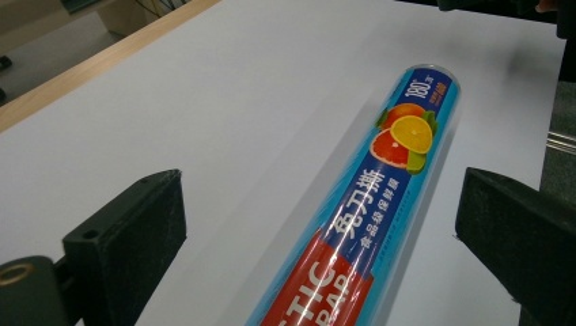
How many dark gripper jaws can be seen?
Two

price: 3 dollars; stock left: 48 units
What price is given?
The price given is 3 dollars.

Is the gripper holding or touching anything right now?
No, the gripper's jaws are open and not touching anything.

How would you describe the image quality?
Slightly grainy and a bit soft

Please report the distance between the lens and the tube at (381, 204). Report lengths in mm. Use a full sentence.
The distance between the lens and the tube at (381, 204) is 173 millimetres.

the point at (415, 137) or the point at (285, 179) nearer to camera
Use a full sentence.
Comparing the point at (415, 137) and the point at (285, 179), the smaller distance from the camera belongs to the point at (415, 137).

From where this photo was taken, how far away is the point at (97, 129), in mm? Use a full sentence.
From the look of it, the point at (97, 129) is 318 millimetres from the camera.

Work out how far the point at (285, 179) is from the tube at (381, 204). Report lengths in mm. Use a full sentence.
The real-world distance between the point at (285, 179) and the tube at (381, 204) is approximately 103 millimetres.

